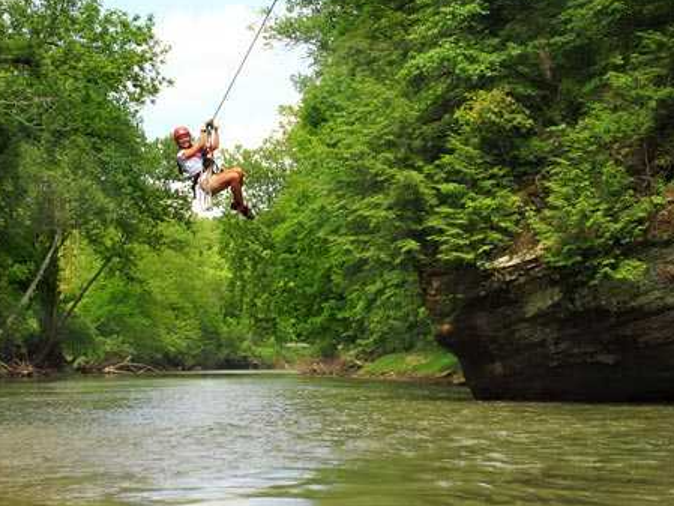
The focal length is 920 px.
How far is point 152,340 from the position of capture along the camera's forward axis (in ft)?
250

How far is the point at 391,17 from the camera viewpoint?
25.6 metres

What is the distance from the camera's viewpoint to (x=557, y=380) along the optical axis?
1985 centimetres

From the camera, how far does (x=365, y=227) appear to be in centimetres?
2401

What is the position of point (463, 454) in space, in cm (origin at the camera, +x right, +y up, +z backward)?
(127, -203, -935)

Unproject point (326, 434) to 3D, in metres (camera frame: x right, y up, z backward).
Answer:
(-0.14, -2.38, -12.04)

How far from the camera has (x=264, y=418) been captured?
612 inches

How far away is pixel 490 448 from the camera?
9.95 m

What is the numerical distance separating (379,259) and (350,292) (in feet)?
34.6

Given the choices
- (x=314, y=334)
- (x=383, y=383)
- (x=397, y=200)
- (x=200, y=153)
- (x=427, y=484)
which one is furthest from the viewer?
(x=314, y=334)

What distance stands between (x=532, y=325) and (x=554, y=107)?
5.52 m

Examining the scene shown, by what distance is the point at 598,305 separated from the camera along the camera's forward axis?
18.4 meters

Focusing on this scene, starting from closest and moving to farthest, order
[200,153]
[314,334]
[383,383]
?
[200,153], [383,383], [314,334]

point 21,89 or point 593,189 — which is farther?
point 21,89

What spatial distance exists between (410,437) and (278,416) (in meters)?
4.95

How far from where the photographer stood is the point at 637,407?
1697cm

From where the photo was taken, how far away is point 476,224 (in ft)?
66.8

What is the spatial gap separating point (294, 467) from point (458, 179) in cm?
1389

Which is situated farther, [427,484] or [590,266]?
[590,266]

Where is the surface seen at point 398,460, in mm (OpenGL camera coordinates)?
(592, -1998, -8909)

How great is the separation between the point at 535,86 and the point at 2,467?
1713 cm

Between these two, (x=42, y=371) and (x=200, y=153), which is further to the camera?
(x=42, y=371)

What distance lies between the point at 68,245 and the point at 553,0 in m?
39.2
